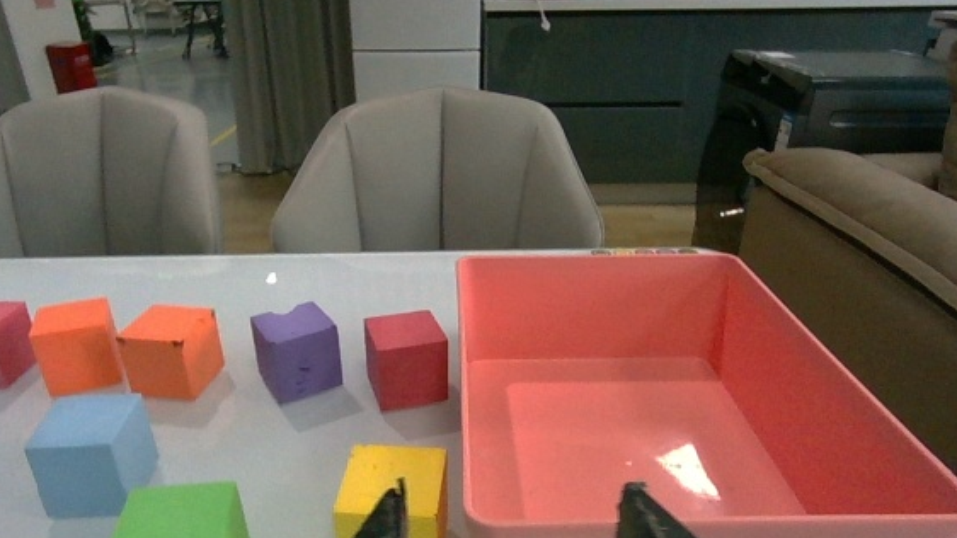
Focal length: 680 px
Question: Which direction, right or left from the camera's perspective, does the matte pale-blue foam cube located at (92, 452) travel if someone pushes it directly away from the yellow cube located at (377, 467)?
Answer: left

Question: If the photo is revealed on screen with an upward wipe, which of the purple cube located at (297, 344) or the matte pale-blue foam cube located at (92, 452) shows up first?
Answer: the matte pale-blue foam cube

